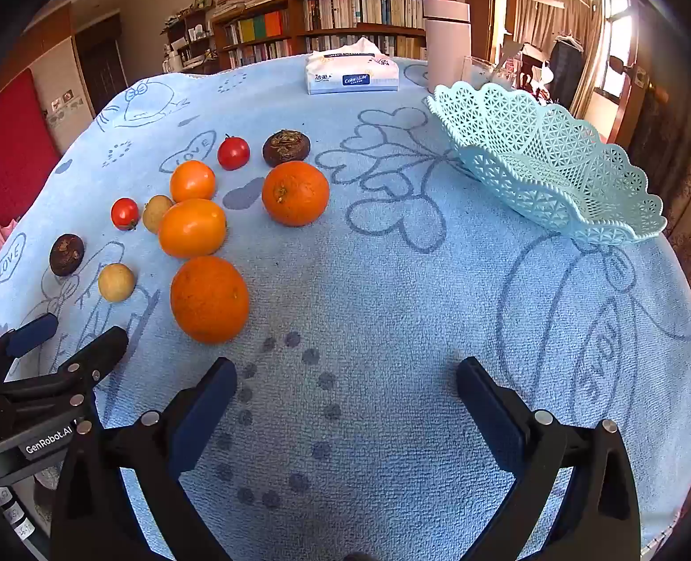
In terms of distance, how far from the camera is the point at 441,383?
104 millimetres

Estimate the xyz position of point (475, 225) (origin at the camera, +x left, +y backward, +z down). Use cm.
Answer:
(-8.1, -15.5, -3.4)

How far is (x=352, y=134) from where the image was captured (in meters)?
0.226

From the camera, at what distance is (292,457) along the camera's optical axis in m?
0.086

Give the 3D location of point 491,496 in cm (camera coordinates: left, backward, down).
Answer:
(-5.9, -7.1, 8.5)

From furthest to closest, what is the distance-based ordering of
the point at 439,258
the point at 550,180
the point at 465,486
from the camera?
the point at 550,180
the point at 439,258
the point at 465,486

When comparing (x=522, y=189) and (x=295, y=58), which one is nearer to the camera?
(x=522, y=189)

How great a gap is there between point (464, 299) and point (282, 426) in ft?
0.336

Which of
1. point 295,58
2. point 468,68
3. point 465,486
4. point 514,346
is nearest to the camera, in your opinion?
point 465,486

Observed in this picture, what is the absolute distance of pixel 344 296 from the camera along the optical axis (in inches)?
5.15

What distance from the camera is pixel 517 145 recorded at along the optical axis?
210 millimetres

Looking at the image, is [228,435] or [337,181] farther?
[337,181]

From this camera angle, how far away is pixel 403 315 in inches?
4.88

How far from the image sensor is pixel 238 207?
175 millimetres

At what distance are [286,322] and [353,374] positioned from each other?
3.9 centimetres

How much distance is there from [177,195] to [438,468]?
0.724 ft

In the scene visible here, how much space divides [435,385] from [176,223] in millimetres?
153

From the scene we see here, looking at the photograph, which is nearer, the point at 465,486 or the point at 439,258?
the point at 465,486

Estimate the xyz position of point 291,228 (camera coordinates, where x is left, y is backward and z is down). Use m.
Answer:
(0.032, -0.159, -0.031)

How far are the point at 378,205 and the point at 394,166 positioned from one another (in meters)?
0.049

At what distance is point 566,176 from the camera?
19.0 cm

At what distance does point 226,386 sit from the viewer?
93 mm

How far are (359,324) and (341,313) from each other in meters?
0.010
